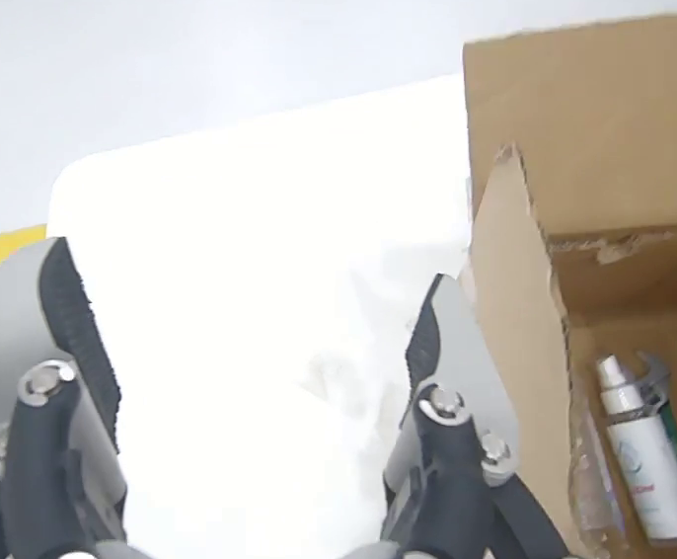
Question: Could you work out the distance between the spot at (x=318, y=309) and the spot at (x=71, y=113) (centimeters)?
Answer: I get 132.8 cm.

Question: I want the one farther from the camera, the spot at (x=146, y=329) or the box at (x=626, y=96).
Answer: Looks like the spot at (x=146, y=329).

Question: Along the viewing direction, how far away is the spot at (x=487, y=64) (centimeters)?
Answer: Estimated at 28.9 cm.

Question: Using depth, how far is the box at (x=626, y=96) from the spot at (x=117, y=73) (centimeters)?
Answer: Looks like 150.7 cm.

